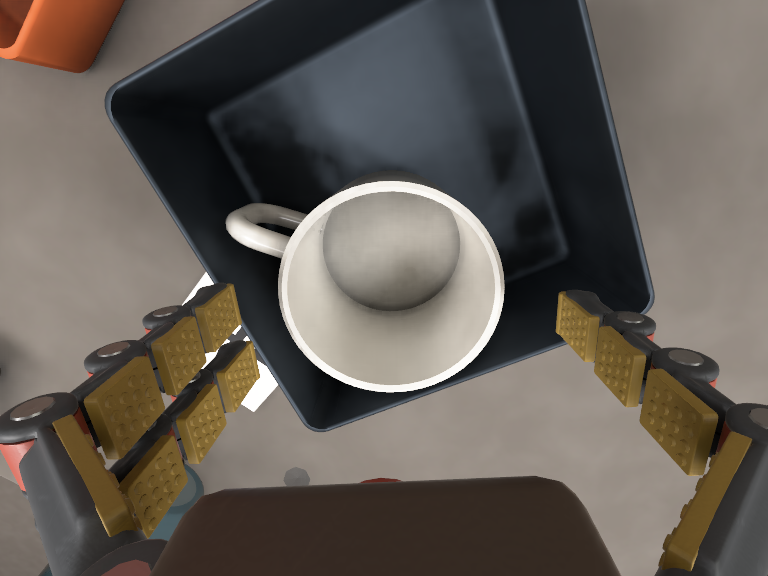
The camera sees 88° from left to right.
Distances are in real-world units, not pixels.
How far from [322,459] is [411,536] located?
33.2cm

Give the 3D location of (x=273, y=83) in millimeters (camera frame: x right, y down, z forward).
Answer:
(-64, -118, 229)

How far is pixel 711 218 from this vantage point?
25.4cm

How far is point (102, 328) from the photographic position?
291 millimetres

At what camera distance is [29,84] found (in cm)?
23.5

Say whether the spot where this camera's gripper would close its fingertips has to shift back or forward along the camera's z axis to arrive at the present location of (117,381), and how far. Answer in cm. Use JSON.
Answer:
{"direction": "back", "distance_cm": 7.1}

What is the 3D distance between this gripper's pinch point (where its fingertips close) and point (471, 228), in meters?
0.053

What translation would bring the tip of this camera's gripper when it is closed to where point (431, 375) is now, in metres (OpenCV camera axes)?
(0.017, 0.028, 0.024)

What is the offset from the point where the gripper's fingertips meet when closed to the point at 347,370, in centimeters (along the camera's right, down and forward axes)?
(-2.4, 2.7, 2.7)

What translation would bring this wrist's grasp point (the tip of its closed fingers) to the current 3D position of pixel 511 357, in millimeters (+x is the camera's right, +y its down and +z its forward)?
(56, 20, 24)

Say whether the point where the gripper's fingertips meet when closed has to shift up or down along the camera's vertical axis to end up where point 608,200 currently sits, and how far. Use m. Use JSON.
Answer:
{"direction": "up", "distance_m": 0.053}

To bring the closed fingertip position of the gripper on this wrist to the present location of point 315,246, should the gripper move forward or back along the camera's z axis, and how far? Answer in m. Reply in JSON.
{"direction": "forward", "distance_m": 0.063}

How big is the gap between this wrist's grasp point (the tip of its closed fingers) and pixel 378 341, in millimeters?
66

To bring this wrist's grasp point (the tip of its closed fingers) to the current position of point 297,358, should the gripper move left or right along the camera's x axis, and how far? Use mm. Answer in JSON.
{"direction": "left", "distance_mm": 55}

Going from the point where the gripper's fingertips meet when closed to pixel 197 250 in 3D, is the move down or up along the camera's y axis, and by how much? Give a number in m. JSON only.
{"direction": "up", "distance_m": 0.031}

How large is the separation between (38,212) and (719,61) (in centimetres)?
42.5

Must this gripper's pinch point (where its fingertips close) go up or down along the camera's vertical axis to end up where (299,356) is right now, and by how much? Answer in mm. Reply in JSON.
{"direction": "down", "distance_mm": 25}

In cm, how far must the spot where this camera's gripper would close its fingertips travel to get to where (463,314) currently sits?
5.8

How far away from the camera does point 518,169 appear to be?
0.798 ft
